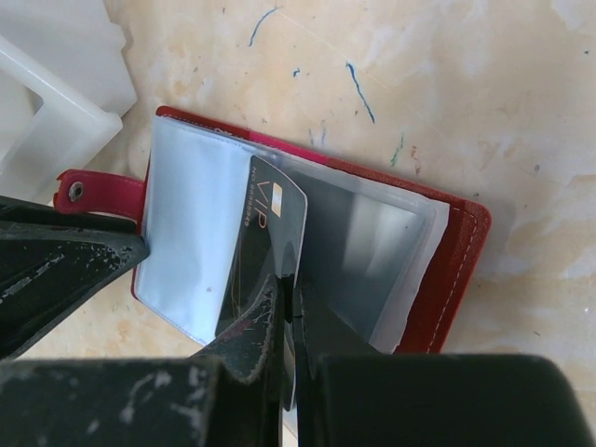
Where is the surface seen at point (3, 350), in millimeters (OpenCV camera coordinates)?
(-122, 52, 166)

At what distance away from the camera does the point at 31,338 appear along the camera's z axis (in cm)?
16.9

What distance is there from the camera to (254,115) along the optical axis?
0.17 meters

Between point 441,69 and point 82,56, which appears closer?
point 441,69

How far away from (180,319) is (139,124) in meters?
0.10

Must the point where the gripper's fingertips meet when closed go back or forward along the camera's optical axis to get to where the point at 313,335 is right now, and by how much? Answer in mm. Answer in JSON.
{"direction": "back", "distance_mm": 61}

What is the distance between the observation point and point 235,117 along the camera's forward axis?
176mm

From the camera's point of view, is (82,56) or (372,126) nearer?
(372,126)

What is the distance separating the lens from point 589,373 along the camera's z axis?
111mm

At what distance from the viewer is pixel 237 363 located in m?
0.07

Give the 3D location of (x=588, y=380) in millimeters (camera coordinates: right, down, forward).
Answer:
(83, 45, 112)

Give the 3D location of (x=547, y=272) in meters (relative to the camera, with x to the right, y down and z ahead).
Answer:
(0.073, 0.014, 0.115)

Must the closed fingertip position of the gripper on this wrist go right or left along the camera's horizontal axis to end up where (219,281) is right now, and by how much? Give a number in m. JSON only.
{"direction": "left", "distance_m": 0.034}

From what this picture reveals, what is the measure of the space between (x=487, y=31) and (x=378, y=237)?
0.07 metres

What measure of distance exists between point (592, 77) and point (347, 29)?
79 mm

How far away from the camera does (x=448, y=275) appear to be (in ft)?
0.41

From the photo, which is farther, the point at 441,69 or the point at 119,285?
the point at 119,285

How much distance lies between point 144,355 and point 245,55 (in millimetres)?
168

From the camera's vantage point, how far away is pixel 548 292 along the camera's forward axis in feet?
0.38

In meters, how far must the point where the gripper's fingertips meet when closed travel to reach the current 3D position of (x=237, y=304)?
0.03

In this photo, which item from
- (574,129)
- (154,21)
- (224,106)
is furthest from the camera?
(154,21)

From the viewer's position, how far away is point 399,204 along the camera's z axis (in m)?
0.12

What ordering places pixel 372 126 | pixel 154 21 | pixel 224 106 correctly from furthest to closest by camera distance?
1. pixel 154 21
2. pixel 224 106
3. pixel 372 126

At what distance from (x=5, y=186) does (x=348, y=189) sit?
0.19 m

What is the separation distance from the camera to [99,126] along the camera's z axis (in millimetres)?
177

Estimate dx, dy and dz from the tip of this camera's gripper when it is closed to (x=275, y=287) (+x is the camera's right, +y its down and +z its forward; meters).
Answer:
(-0.006, -0.001, -0.022)

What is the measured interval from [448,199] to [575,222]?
3.5cm
